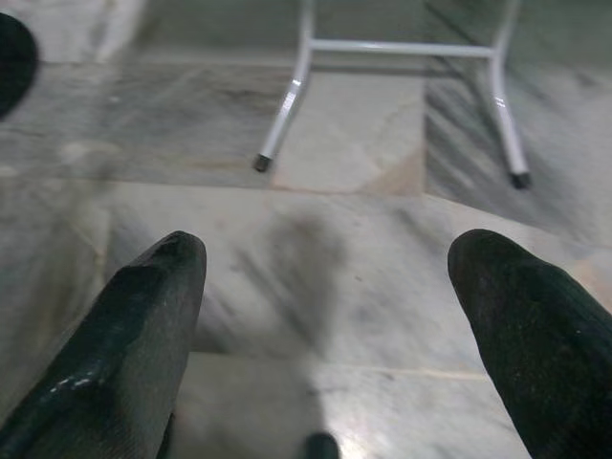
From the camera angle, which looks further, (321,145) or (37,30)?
(37,30)

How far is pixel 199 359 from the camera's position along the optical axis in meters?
0.667

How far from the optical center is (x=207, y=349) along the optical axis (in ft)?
2.204

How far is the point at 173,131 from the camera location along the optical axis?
0.837 m

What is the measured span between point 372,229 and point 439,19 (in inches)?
20.69

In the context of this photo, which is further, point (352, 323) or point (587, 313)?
point (352, 323)

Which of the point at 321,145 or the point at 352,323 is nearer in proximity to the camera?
the point at 352,323

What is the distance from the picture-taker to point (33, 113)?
0.876 m

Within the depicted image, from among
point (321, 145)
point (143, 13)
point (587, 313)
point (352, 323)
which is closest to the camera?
point (587, 313)

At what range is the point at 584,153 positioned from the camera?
0.773m

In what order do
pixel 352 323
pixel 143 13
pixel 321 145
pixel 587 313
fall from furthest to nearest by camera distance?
1. pixel 143 13
2. pixel 321 145
3. pixel 352 323
4. pixel 587 313

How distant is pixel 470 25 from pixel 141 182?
31.29 inches

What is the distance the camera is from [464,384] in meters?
0.612

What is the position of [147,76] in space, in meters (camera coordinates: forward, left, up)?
(0.884, 0.362, 0.333)

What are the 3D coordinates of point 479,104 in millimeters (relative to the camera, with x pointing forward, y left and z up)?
(809, -359, 247)

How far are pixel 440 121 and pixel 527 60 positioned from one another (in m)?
0.251

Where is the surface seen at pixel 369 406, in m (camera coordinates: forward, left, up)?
(0.615, -0.099, -0.291)

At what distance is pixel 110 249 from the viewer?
78.4 cm

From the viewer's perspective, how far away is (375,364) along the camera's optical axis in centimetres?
63.3

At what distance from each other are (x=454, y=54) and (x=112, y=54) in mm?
761

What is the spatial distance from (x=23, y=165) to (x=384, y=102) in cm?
78.9

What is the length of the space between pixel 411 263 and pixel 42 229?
748 millimetres

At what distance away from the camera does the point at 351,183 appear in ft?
2.485
